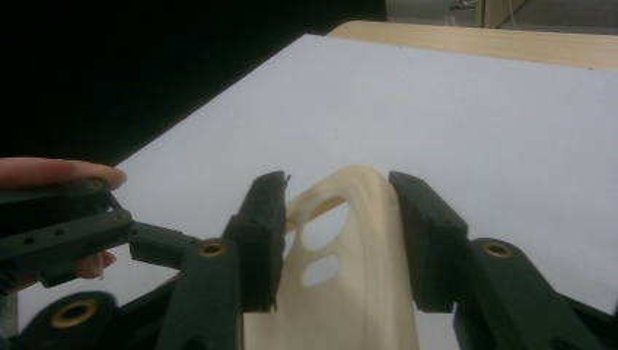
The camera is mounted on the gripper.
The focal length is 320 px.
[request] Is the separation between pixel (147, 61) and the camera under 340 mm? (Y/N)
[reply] N
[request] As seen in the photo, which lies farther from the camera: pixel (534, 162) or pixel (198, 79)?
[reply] Pixel (198, 79)
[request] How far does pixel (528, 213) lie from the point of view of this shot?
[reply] 202 mm
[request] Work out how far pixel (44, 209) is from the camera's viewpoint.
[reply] 145 mm
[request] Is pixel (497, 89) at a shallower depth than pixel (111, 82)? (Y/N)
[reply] Y
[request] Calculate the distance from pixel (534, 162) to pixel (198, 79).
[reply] 864 mm
